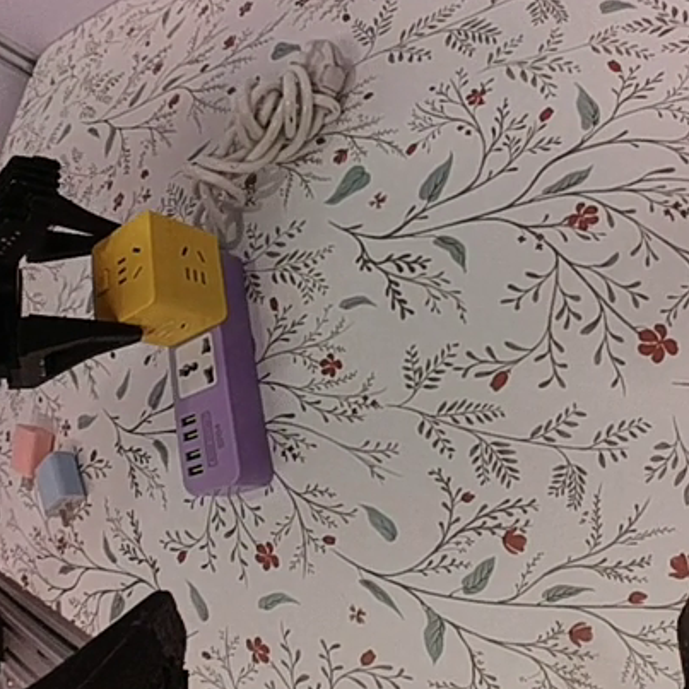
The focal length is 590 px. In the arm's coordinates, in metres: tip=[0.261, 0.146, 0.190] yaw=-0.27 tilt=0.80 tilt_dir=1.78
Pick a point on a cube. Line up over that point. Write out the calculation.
Cube: at (158, 279)
Where the gripper would land: (601, 531)
Gap right in the image ≈ -0.204 m
Gap up in the image ≈ 0.132 m
Image right, in the arm's axes = (cos(yaw), sin(yaw)) = (cos(-0.27), sin(-0.27)) = (0.964, -0.267)
Image up, in the arm's axes = (-sin(yaw), cos(yaw)) = (0.267, 0.964)
Move = gap right · image right + gap up · image up = -0.204 · (0.964, -0.267) + 0.132 · (0.267, 0.964) = (-0.161, 0.182) m
Goal = tip + move = (0.261, 0.146) + (-0.161, 0.182) = (0.100, 0.328) m
Length of the move = √((-0.161)² + 0.182²) = 0.243 m
Lined up to begin with (within 0.02 m)? 0.243 ≥ 0.02, so no
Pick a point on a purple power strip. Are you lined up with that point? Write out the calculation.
Purple power strip: at (214, 378)
Where the gripper would land: (601, 531)
Gap right in the image ≈ -0.214 m
Gap up in the image ≈ 0.088 m
Image right, in the arm's axes = (cos(yaw), sin(yaw)) = (cos(-0.27), sin(-0.27)) = (0.964, -0.267)
Image up, in the arm's axes = (-sin(yaw), cos(yaw)) = (0.267, 0.964)
Move = gap right · image right + gap up · image up = -0.214 · (0.964, -0.267) + 0.088 · (0.267, 0.964) = (-0.183, 0.142) m
Goal = tip + move = (0.261, 0.146) + (-0.183, 0.142) = (0.078, 0.288) m
Length of the move = √((-0.183)² + 0.142²) = 0.232 m
Lined up (within 0.02 m)? 0.232 ≥ 0.02, so no
